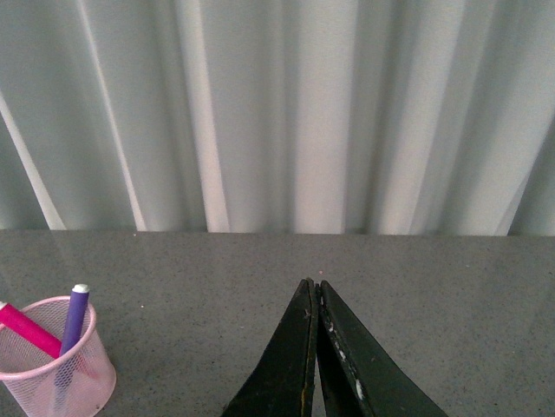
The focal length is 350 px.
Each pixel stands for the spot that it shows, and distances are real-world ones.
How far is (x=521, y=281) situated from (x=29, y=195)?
0.846 m

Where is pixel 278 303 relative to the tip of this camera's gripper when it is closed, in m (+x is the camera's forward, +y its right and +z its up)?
(0.372, -0.006, -0.102)

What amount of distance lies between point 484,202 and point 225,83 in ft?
1.546

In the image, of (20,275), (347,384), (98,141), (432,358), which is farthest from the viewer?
(98,141)

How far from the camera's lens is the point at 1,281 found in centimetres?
52.2

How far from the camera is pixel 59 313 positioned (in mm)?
339

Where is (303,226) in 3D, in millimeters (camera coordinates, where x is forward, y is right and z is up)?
(647, 47, -25)

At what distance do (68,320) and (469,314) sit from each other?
1.523 ft

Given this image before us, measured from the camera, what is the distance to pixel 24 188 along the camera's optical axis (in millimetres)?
632

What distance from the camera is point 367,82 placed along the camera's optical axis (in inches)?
20.69

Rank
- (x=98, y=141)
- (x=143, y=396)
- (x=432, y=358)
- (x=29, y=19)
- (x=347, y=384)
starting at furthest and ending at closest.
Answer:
(x=98, y=141) > (x=29, y=19) > (x=432, y=358) > (x=143, y=396) > (x=347, y=384)

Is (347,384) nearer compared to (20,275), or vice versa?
(347,384)

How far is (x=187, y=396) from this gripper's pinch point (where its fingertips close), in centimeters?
32.3

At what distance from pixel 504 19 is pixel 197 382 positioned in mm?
607

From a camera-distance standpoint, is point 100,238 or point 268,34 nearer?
point 268,34

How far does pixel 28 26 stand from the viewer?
48.2cm

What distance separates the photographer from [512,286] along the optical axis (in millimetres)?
493

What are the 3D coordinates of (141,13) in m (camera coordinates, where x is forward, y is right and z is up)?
(0.475, -0.189, 0.277)

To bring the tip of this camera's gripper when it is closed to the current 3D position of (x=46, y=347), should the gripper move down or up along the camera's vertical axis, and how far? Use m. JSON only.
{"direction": "down", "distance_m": 0.102}

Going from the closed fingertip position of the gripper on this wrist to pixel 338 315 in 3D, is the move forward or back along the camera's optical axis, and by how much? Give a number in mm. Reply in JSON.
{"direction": "back", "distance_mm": 19}

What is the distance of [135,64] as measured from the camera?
0.498 metres

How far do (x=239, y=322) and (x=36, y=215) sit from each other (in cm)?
48.4

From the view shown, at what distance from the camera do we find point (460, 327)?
43.1 centimetres

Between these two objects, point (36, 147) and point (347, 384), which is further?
point (36, 147)

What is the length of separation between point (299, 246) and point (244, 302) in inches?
6.02

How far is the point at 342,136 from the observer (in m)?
0.547

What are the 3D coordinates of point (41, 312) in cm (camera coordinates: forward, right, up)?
(33.4, -23.1, -9.7)
